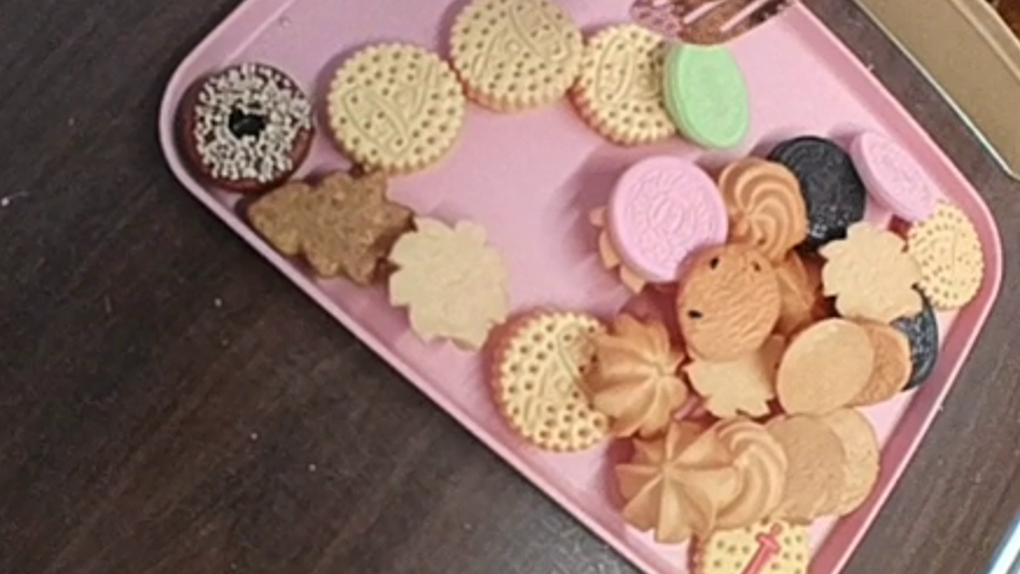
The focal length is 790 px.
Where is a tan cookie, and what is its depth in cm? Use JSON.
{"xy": [339, 222], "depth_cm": 25.3}
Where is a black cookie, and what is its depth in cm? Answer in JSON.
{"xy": [832, 183], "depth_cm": 28.4}
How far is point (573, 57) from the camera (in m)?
0.267
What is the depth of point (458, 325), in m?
0.253
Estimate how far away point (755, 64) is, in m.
0.297
